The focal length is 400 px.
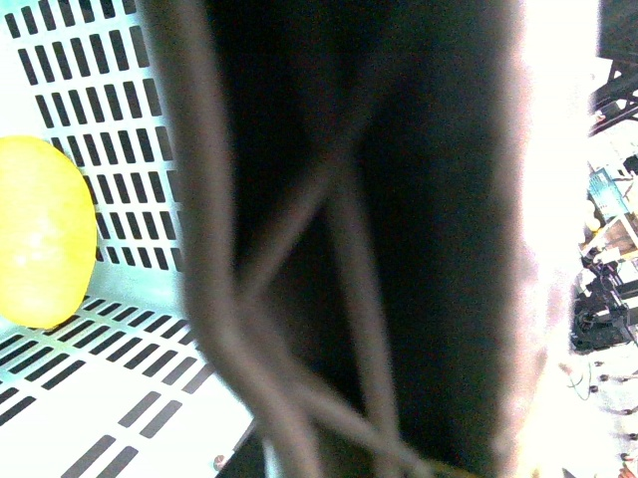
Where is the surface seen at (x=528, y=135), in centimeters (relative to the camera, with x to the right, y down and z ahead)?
(4.2, -2.2, 7.8)

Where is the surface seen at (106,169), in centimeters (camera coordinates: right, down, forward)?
(-14.2, -5.0, 26.5)

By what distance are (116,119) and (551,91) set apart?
9.77 inches

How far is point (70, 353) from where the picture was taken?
0.23 m

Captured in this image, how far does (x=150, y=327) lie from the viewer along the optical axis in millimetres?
257

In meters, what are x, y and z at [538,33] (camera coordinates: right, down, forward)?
(0.041, -0.039, 0.073)

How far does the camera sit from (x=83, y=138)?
261 mm

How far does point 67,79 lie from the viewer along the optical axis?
248mm

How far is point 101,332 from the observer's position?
0.25 meters

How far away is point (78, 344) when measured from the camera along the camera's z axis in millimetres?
246

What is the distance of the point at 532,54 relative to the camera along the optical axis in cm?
7.4

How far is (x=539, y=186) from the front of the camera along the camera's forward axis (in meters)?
0.08

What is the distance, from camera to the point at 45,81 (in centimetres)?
25.2
